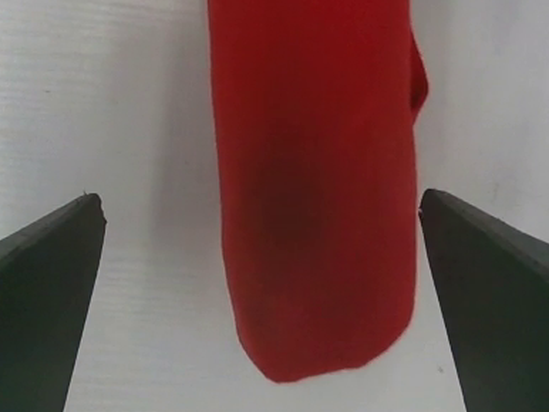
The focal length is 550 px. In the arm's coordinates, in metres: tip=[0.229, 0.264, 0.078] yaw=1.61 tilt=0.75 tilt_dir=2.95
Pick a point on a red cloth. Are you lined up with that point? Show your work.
Red cloth: pixel (319, 85)
Where the gripper would land if it went straight down: (244, 185)
Offset right in the image ≈ 0.023 m
Offset up in the image ≈ 0.032 m
Image right, in the arm's axes = (cos(yaw), sin(yaw)) = (cos(1.61), sin(1.61)) = (-0.039, 0.999)
Image up, in the arm's axes = (-sin(yaw), cos(yaw)) = (-0.999, -0.039)
Move = offset right × image right + offset up × image up = 0.023 × (-0.039, 0.999) + 0.032 × (-0.999, -0.039) = (-0.033, 0.022) m
Goal = tip + move = (0.229, 0.264) + (-0.033, 0.022) = (0.196, 0.286) m
Length of the move = √((-0.033)² + 0.022²) = 0.040 m
Lined up (within 0.02 m)? 0.040 ≥ 0.02, so no
